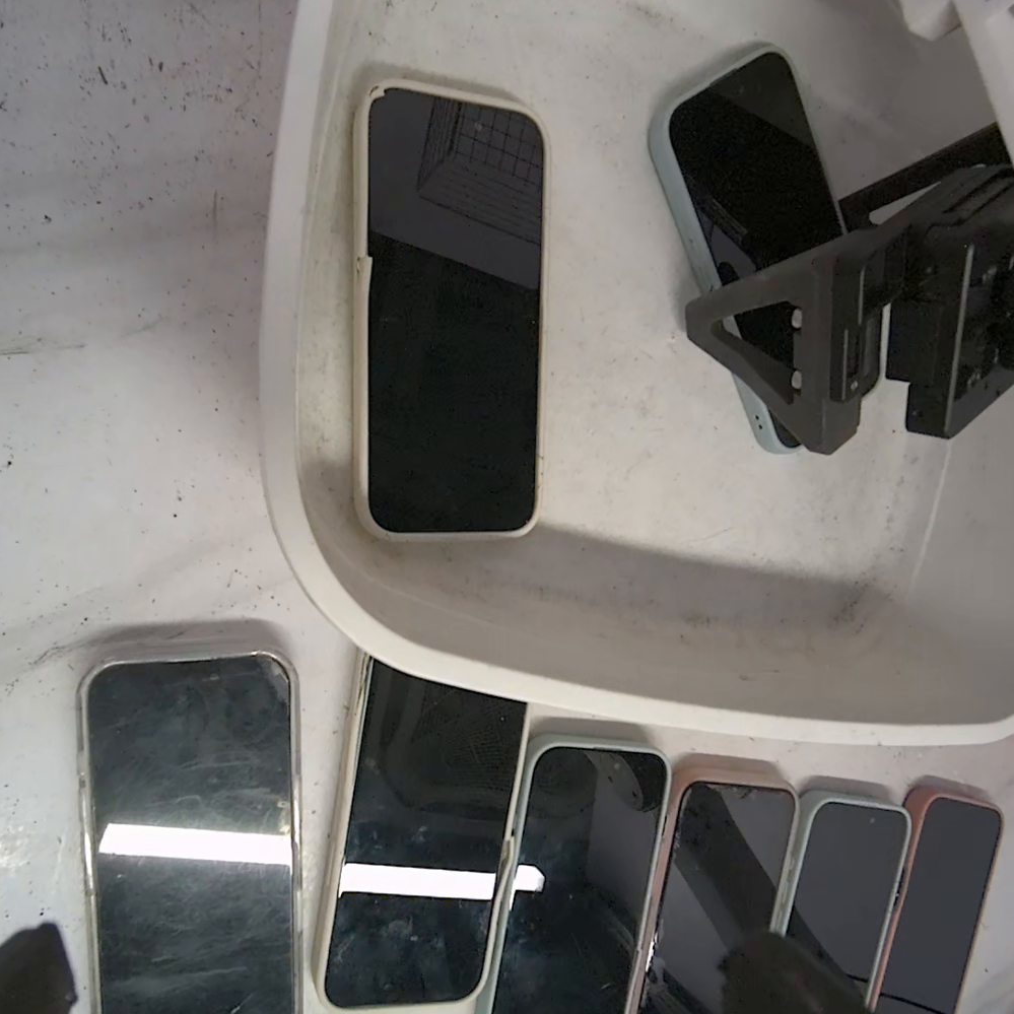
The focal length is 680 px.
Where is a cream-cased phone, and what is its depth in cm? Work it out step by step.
Position in the image: (450, 308)
Edge pixels: (366, 311), (539, 313)
Size in the image = sqrt((539 - 366)**2 + (313 - 311)**2) = 173 px
Actual size ~ 6.8 cm
Depth = focal length * actual size / size in the image = 680 * 6.8 / 173 = 26.7 cm
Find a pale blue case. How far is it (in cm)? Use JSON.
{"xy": [740, 160], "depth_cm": 28.9}
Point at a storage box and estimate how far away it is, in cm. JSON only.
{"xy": [660, 711], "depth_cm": 21.9}
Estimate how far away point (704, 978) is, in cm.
33.6
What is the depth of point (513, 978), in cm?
30.0
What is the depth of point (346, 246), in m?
0.253
